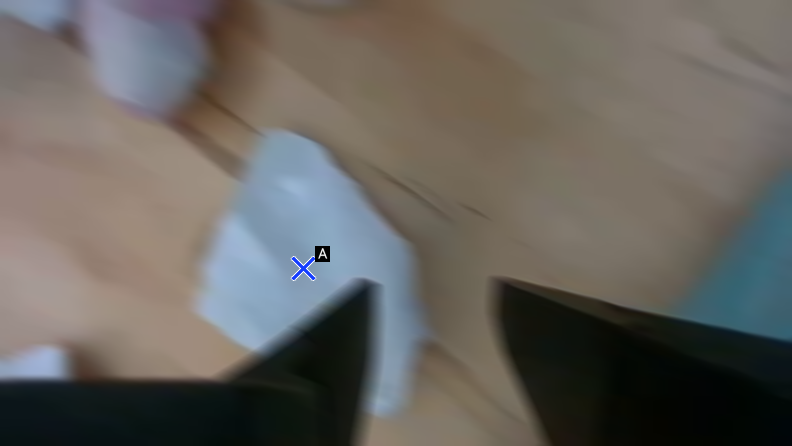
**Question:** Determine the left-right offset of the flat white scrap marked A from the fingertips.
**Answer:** 4.4cm to the left

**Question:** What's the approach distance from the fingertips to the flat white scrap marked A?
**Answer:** 3.1cm

